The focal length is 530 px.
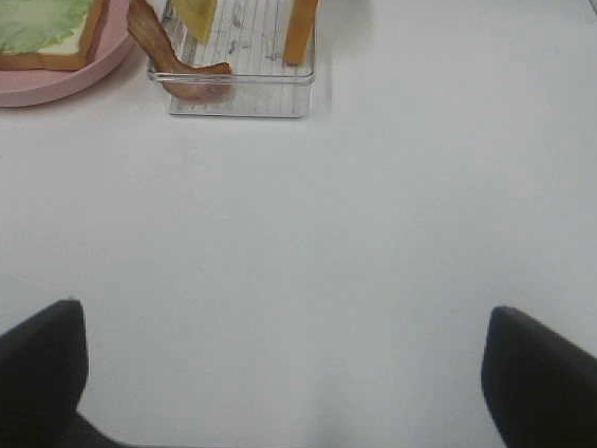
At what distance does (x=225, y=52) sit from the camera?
48.8cm

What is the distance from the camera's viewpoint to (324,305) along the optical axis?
35.2 centimetres

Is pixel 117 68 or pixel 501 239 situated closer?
pixel 501 239

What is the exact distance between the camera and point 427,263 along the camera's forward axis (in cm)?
37.0

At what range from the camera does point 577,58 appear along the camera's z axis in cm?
48.4

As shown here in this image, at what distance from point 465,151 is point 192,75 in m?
0.23

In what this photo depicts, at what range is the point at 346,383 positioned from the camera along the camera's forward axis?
326 millimetres

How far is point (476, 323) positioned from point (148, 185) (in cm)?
25.5

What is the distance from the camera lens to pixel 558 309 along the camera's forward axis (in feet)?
1.16

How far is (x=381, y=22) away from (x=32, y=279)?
1.255 feet

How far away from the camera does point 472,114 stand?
1.462ft

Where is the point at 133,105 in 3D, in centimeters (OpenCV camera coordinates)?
(-14.2, -10.3, 45.2)

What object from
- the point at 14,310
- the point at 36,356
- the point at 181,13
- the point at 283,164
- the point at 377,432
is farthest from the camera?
the point at 181,13

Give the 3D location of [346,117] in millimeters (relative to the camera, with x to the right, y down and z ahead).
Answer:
(40, -90, 444)

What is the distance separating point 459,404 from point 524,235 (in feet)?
0.44

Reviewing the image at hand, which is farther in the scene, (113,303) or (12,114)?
(12,114)

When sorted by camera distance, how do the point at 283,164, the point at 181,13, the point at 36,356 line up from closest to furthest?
the point at 36,356, the point at 283,164, the point at 181,13

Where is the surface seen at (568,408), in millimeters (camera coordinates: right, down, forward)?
(46, 31, 93)

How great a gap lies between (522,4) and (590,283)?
30.7 cm

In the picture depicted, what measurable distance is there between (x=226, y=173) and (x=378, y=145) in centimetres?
12.5

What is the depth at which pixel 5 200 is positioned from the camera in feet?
1.30

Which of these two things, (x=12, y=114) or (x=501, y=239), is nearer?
(x=501, y=239)

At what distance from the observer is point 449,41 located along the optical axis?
1.628ft
